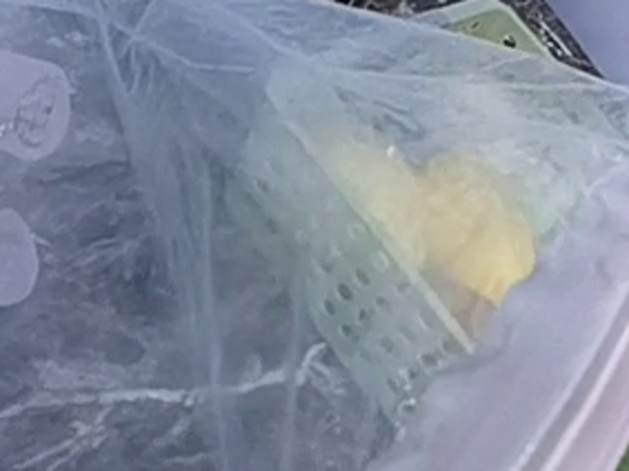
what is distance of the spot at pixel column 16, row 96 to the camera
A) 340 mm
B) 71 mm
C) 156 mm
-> A
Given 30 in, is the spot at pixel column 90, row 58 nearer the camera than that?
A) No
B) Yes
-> B
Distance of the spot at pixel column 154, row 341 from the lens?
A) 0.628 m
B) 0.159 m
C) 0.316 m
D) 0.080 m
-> C
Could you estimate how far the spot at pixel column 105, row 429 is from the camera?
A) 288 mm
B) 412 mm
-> A
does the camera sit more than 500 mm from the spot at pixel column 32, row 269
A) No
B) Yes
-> A
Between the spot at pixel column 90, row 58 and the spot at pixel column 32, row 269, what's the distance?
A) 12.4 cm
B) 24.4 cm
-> A
